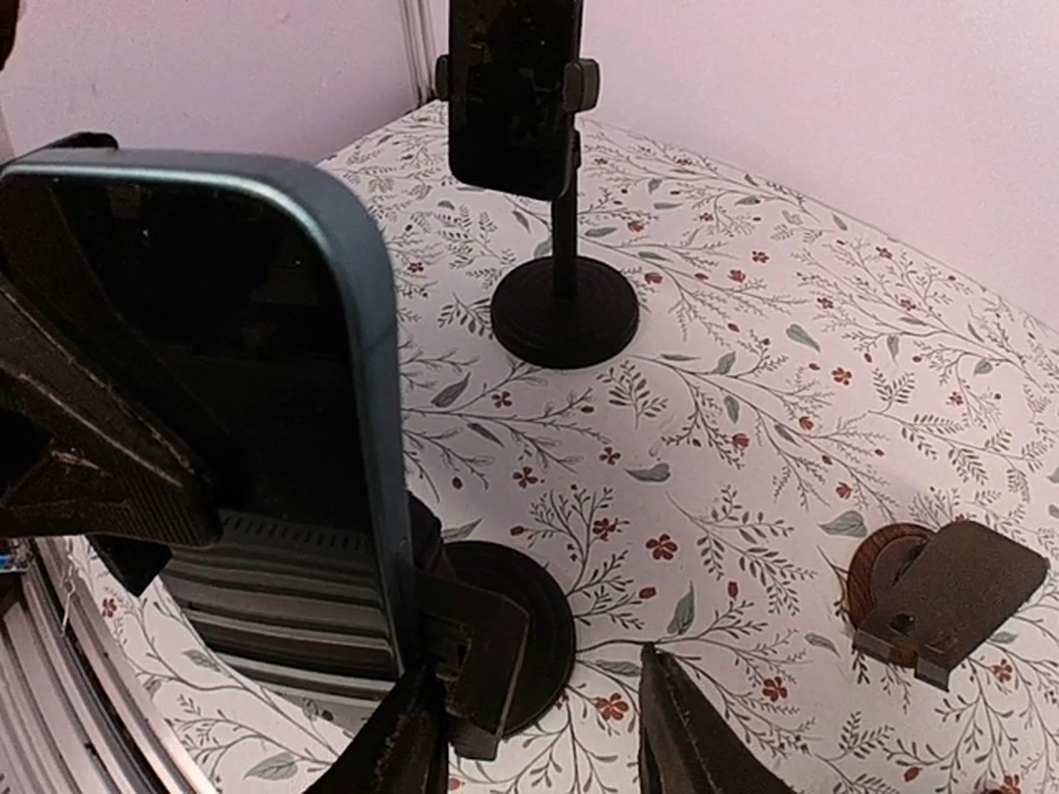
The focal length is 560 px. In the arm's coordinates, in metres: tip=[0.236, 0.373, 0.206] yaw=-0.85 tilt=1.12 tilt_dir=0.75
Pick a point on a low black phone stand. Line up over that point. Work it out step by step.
Low black phone stand: at (565, 313)
Spot straight below the gripper: (561, 745)
Gap right in the image ≈ 0.015 m
Gap up in the image ≈ 0.282 m
Image right, in the arm's axes = (cos(yaw), sin(yaw)) = (cos(-0.85), sin(-0.85)) = (0.660, -0.751)
Image up, in the arm's axes = (-sin(yaw), cos(yaw)) = (0.751, 0.660)
Move = gap right × image right + gap up × image up = 0.015 × (0.660, -0.751) + 0.282 × (0.751, 0.660) = (0.222, 0.175) m
Goal = tip + move = (0.236, 0.373) + (0.222, 0.175) = (0.458, 0.548) m
Length of the move = √(0.222² + 0.175²) = 0.283 m
Already lined up (within 0.02 m)? 0.283 ≥ 0.02, so no
